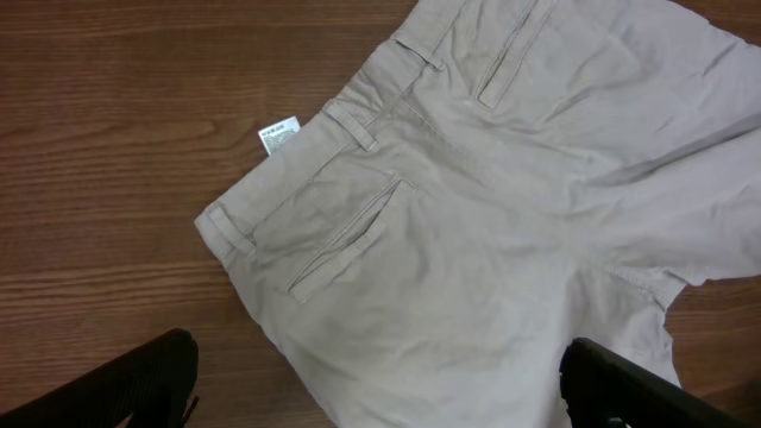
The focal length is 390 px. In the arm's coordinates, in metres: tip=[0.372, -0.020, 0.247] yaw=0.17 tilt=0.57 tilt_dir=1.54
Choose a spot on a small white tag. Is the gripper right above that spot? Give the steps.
Small white tag: at (276, 134)
Going straight down, the gripper lands at: (344, 279)
Error right in the picture ≈ -0.064 m
Error up in the picture ≈ 0.131 m
Picture right, in the arm's axes = (cos(yaw), sin(yaw)) = (cos(0.17), sin(0.17)) = (0.986, 0.169)
Picture up, in the arm's axes = (-sin(yaw), cos(yaw)) = (-0.169, 0.986)
Move = error right · picture right + error up · picture up = -0.064 · (0.986, 0.169) + 0.131 · (-0.169, 0.986) = (-0.085, 0.118) m
New position = tip + move = (0.372, -0.020) + (-0.085, 0.118) = (0.287, 0.098) m
Length of the move = √((-0.085)² + 0.118²) = 0.145 m
Lined up (within 0.02 m)? 0.145 ≥ 0.02, so no
